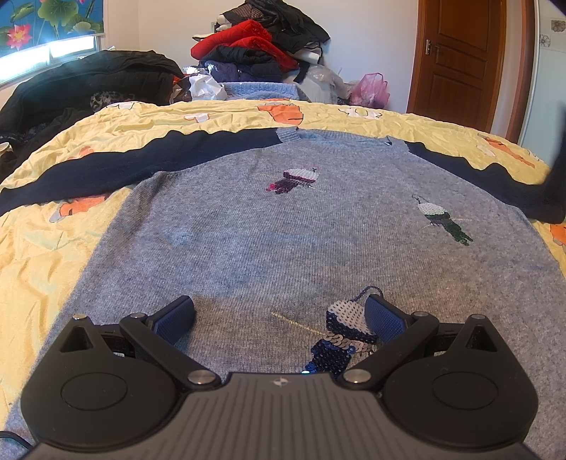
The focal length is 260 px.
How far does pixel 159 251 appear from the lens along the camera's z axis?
17.2 centimetres

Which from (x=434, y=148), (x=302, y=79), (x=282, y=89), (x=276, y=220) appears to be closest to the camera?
(x=276, y=220)

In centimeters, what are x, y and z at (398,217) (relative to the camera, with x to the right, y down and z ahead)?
(10.2, -1.5, 21.2)

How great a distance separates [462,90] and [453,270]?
2460 millimetres

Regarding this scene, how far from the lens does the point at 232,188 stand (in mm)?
239

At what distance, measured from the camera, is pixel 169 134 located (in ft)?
1.091

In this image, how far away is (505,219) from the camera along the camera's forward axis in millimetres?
219

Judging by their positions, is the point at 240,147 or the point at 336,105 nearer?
the point at 240,147

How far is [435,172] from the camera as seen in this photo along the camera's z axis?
0.295m

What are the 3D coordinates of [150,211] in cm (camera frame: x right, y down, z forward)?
(-11.3, -2.1, 21.0)

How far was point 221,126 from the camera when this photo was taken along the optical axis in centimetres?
40.3

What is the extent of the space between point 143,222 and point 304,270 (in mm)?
136

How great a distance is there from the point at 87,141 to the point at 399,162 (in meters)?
0.532

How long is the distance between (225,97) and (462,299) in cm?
82.7

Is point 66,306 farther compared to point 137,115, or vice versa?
point 137,115

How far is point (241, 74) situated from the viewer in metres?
1.345

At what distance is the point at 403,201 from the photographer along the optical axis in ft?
0.769
